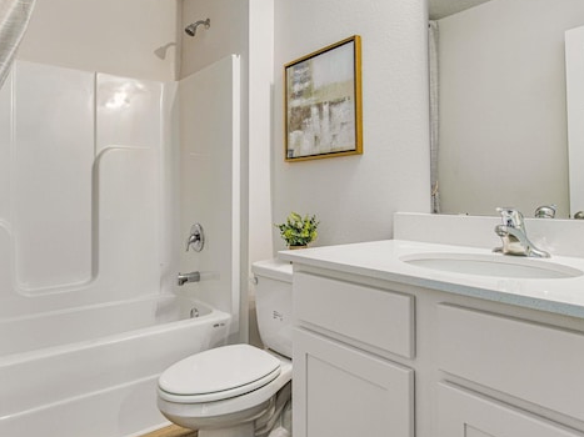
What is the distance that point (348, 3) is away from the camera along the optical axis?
1676mm

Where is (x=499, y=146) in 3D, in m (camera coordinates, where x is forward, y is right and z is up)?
(1.28, 0.66, 0.23)

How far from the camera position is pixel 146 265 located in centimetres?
235

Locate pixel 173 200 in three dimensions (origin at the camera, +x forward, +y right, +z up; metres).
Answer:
(2.45, -0.75, 0.12)

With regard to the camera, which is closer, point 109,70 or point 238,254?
point 238,254

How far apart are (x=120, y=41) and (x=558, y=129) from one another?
94.0 inches

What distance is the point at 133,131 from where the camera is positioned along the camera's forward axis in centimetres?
234

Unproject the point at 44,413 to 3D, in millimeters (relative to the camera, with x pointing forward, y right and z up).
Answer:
(1474, -935, -737)

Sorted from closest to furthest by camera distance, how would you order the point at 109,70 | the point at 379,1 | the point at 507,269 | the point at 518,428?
the point at 518,428 → the point at 507,269 → the point at 379,1 → the point at 109,70

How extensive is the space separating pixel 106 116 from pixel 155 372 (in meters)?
1.45

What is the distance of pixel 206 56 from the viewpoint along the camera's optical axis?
7.68ft

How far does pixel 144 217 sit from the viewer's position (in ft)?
7.73

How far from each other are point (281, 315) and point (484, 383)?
967 millimetres

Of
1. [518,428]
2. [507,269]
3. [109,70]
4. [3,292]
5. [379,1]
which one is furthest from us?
[109,70]

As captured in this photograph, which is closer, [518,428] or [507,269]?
[518,428]

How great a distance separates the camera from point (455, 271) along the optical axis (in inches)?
46.2

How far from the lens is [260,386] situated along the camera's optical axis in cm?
135

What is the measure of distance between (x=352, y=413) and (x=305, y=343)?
0.21m

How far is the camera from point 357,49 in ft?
5.26

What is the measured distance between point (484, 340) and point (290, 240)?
1.04 metres

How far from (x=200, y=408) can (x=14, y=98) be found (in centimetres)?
182

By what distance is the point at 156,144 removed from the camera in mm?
2415
